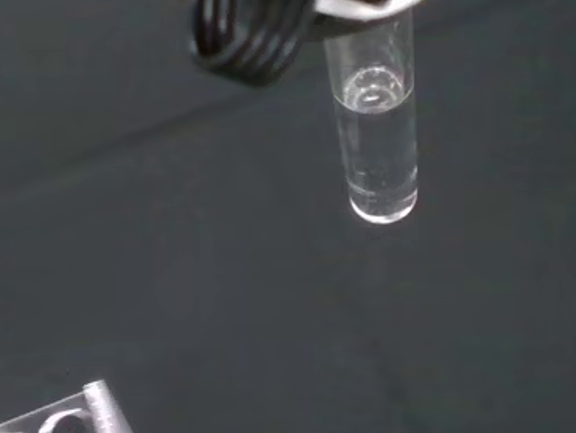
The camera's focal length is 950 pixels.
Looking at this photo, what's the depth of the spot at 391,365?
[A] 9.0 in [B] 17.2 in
[B] 17.2 in

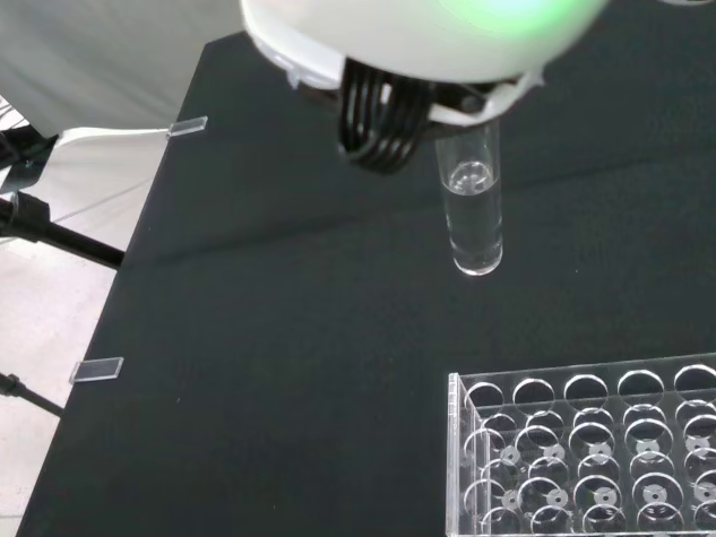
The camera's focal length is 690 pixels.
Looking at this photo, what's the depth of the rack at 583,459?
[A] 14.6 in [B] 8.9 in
[A] 14.6 in

